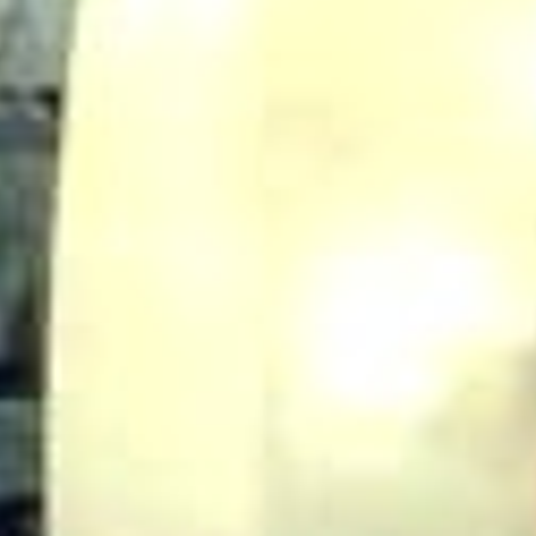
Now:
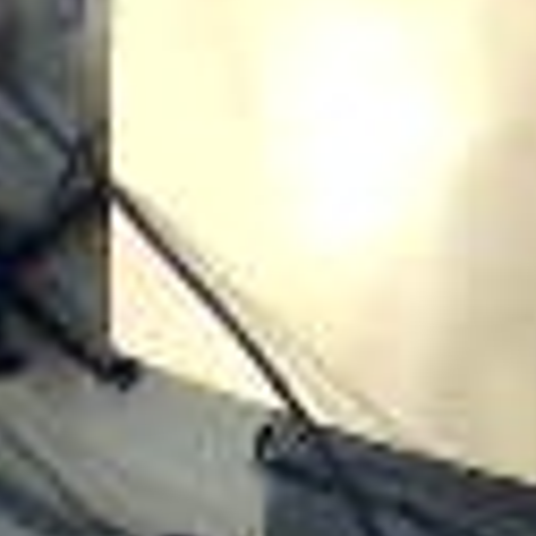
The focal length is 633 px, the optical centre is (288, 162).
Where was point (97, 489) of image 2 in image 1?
out of view
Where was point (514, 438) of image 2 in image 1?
out of view
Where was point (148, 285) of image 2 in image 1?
out of view
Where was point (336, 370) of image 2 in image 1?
out of view
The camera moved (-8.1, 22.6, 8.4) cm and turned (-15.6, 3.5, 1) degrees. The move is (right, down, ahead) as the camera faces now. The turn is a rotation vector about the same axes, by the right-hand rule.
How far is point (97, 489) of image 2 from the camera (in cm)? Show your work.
Match in image 1: out of view, so can't triangulate
Depth by eye ~ 152.5 cm
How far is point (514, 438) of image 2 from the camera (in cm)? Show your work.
Match in image 1: out of view, so can't triangulate
Depth by eye ~ 24.3 cm
